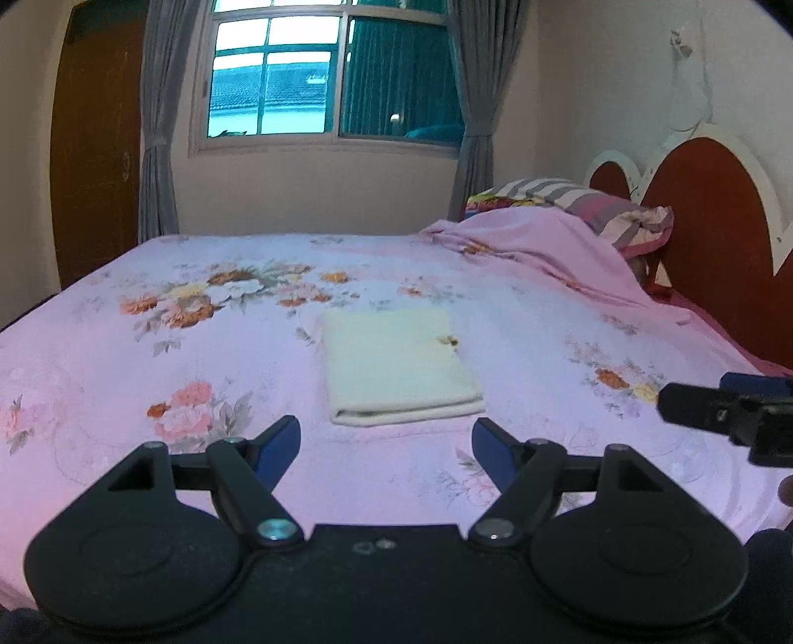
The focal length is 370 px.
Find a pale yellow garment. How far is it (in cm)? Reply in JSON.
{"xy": [397, 364], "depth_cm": 47.1}
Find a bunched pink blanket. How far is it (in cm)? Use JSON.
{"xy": [545, 248], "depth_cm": 93.1}
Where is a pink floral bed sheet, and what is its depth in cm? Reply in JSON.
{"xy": [149, 357], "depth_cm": 46.9}
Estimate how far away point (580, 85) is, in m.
1.371
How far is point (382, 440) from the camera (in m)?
0.370
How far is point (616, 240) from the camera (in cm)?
89.4
